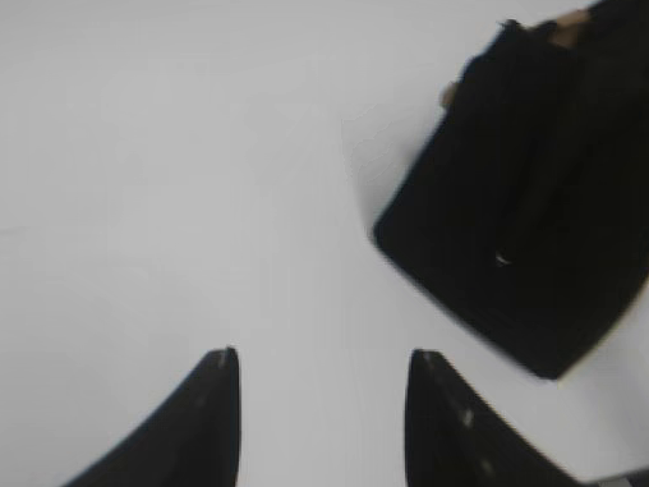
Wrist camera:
Estimate how far point x=199, y=451 lies from point x=128, y=373 in the physical scene. Measure in centimeters. Digits only. 26.1
Camera distance of point x=251, y=331? Measure in centimeters. Digits only. 35.5
what is distance of point x=635, y=343 to the camera
Measure in centimeters. Digits only. 39.3
How far away does point x=275, y=8 sit from the point where this was shot? Measure in centimeters. Digits only. 57.2
Out of point x=533, y=364 and point x=199, y=451, which one is the farther away? point x=533, y=364
depth of point x=128, y=373
Measure in centimeters. Digits only. 32.8
How far does the camera sit from point x=595, y=380? Measure in centimeters. Digits only. 37.2
